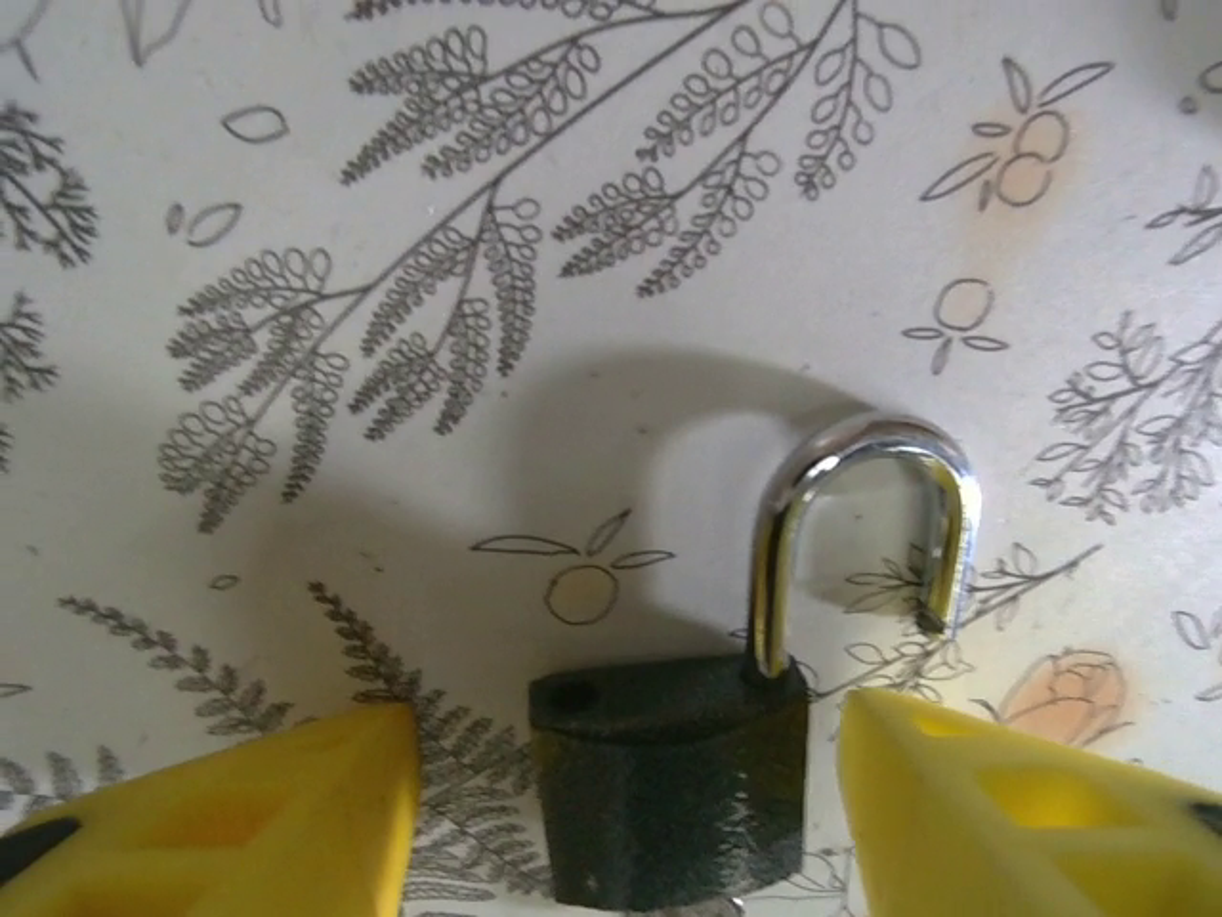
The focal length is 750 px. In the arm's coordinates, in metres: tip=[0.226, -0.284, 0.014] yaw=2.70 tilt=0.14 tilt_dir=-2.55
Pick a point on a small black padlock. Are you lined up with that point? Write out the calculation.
Small black padlock: at (669, 774)
Going straight down, the gripper lands at: (631, 732)
Error right in the image ~ 0.003 m
Error up in the image ~ 0.005 m (measured in the arm's xy plane; from this camera angle, the point appears below the landing spot)
Image right, in the arm's axes = (cos(yaw), sin(yaw)) = (cos(2.70), sin(2.70)) = (-0.904, 0.427)
Image up, in the arm's axes = (-sin(yaw), cos(yaw)) = (-0.427, -0.904)
Move = error right * image right + error up * image up = 0.003 * (-0.904, 0.427) + 0.005 * (-0.427, -0.904) = (-0.005, -0.003) m
Target = tip + move = (0.226, -0.284) + (-0.005, -0.003) = (0.221, -0.287) m
Length of the move = sqrt((-0.005)**2 + (-0.003)**2) = 0.006 m
Lined up (within 0.02 m)? 0.006 < 0.02, so yes
